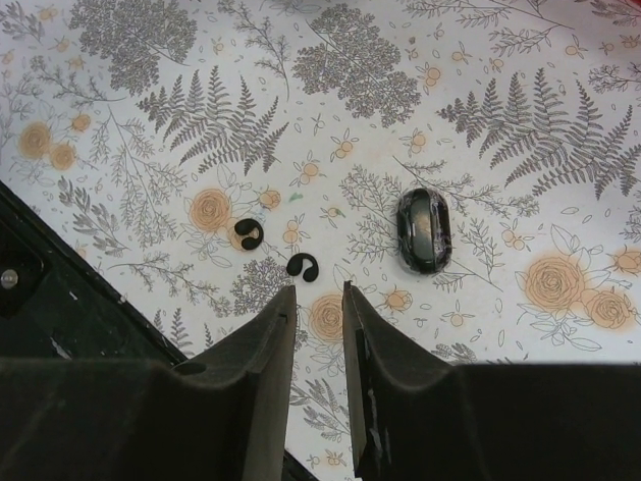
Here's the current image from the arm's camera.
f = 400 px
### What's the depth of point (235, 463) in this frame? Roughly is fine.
0.07 m

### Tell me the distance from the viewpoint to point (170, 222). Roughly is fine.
0.37 m

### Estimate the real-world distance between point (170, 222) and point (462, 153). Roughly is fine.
0.26 m

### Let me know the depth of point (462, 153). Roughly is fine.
0.33 m

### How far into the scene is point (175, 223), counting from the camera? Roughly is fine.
0.37 m

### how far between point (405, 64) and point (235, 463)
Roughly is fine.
0.35 m

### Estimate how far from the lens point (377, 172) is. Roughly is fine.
0.34 m

